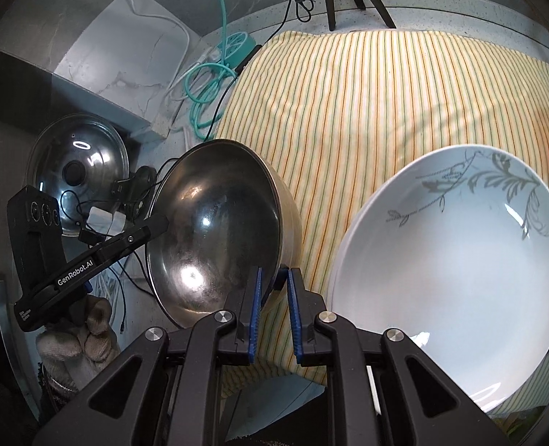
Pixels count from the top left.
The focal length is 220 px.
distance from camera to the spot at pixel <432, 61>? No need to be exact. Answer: 0.15m
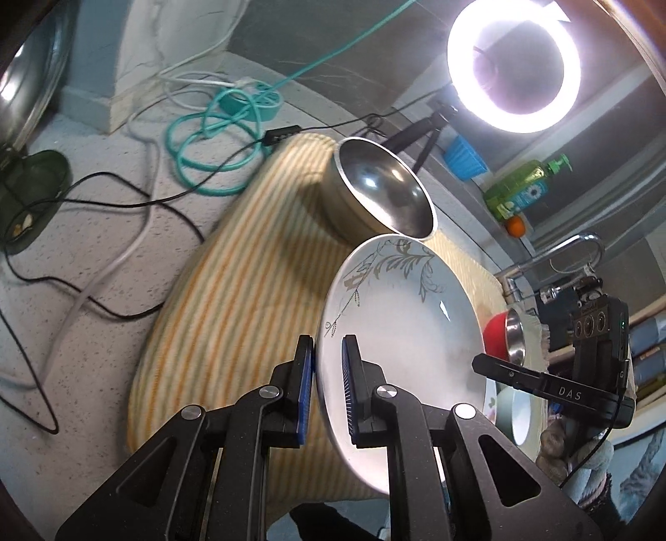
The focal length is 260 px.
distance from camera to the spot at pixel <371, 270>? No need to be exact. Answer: 0.17m
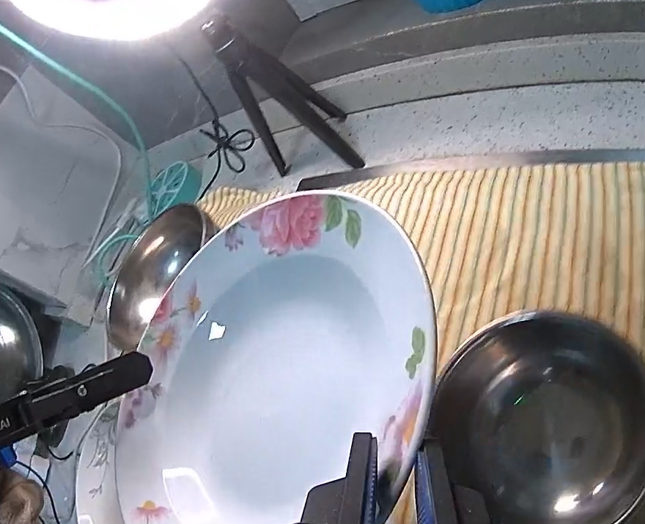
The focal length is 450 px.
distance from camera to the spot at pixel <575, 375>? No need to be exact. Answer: 0.18m
